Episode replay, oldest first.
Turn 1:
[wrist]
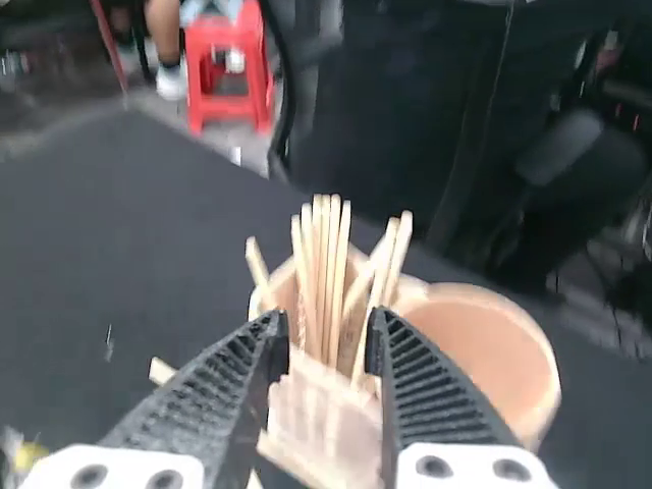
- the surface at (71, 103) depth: 1.72 metres.
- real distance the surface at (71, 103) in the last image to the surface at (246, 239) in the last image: 1.60 metres.
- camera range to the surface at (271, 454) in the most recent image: 0.32 metres.
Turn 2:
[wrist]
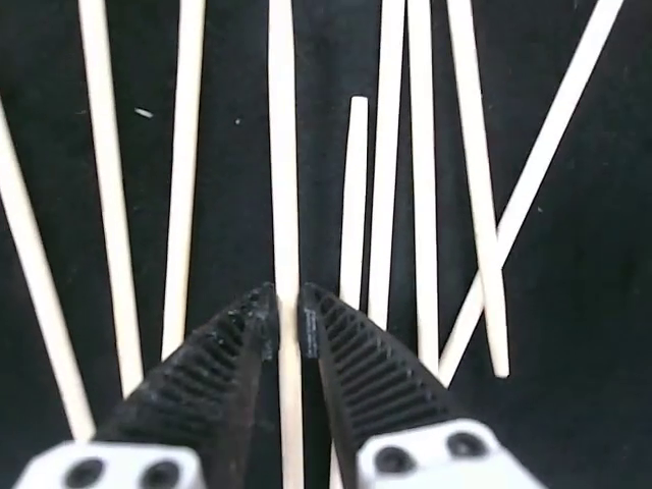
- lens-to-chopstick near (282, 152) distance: 0.13 metres.
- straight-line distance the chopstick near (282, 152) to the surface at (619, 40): 0.10 metres.
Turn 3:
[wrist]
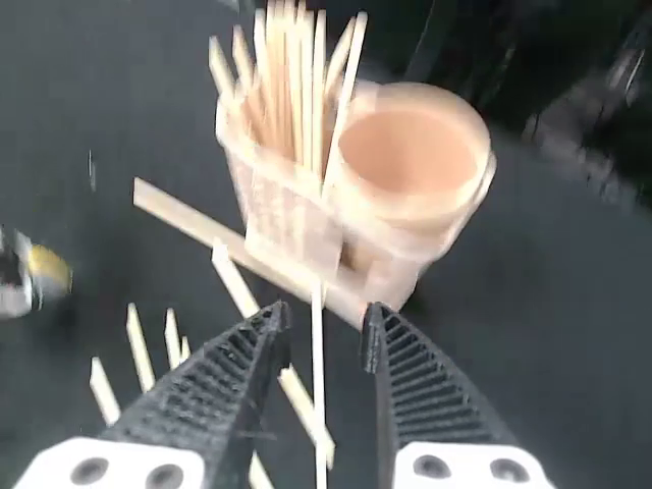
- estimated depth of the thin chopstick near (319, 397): 0.34 metres.
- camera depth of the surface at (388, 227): 0.24 metres.
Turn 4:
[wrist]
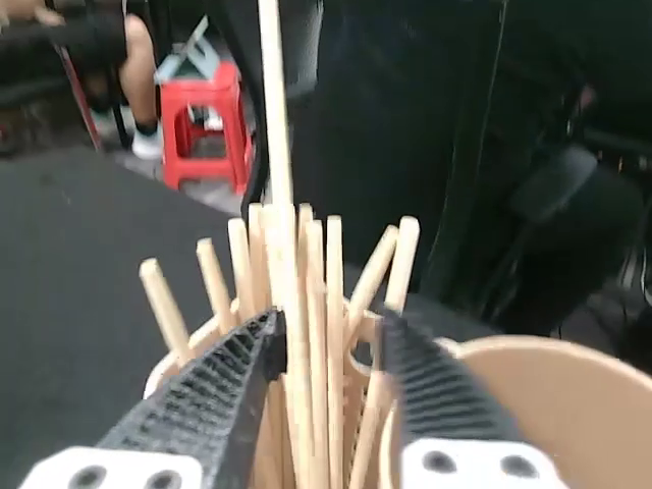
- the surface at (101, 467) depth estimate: 0.07 metres.
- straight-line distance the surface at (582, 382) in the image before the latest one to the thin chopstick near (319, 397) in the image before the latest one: 0.20 metres.
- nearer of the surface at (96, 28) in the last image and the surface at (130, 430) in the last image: The surface at (130, 430) in the last image.
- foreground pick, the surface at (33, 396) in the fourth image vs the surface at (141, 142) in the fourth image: The surface at (33, 396) in the fourth image.
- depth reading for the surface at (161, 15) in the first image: 1.54 metres.
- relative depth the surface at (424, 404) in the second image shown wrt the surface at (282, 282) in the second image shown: -0.05 metres.
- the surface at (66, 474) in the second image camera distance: 0.07 metres.
